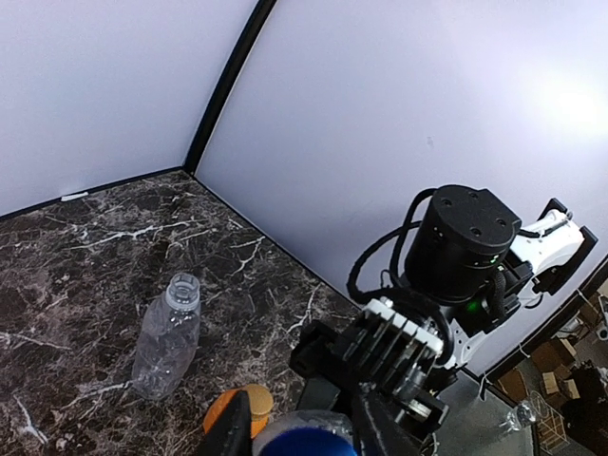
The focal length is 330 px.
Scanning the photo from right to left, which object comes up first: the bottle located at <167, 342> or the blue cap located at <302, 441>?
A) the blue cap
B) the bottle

A)

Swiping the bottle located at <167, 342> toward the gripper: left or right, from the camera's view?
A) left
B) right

B)

